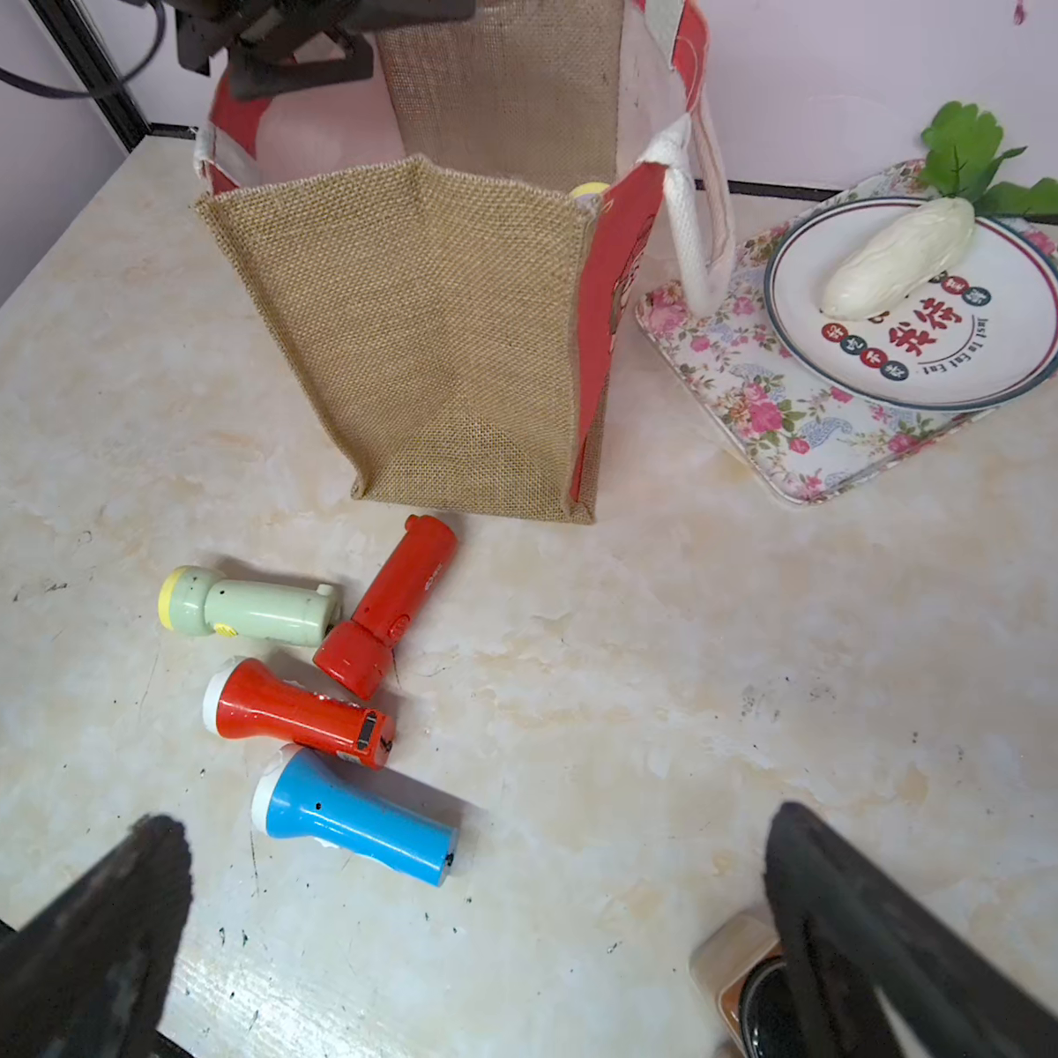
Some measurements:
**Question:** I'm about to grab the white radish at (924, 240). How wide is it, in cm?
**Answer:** approximately 4.6 cm

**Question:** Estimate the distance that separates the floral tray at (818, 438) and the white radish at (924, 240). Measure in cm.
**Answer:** approximately 15.6 cm

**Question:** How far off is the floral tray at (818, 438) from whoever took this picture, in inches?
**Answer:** approximately 17.0 in

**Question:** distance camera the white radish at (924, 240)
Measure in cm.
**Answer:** approximately 43.3 cm

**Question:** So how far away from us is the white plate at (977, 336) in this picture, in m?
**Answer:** approximately 0.441 m

